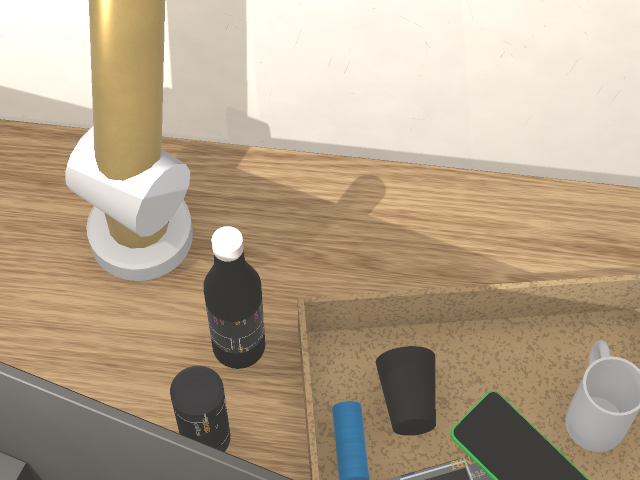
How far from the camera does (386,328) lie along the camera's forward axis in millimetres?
1379

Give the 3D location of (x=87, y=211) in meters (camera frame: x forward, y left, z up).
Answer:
(1.460, 0.280, 0.034)

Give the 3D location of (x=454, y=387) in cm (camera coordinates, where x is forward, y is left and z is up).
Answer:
(134.2, -14.9, -16.3)

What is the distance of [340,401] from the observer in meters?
1.332

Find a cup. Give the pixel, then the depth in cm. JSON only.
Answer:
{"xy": [409, 388], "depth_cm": 127.6}

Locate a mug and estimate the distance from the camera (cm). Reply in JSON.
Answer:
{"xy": [609, 393], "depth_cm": 131.7}

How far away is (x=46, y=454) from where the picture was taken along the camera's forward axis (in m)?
0.961

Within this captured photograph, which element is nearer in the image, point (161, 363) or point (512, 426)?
point (512, 426)

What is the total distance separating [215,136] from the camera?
5.225 ft

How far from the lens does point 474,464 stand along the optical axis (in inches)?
49.47

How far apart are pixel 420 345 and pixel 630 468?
0.262 m

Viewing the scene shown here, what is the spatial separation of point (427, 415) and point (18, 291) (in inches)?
19.55

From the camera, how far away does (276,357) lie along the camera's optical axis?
1.362 m

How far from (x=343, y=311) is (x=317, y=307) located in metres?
0.032

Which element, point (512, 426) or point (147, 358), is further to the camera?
point (147, 358)

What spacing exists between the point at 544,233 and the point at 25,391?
77.6cm

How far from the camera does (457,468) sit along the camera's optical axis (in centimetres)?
125.4

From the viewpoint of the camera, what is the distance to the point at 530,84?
1422 millimetres
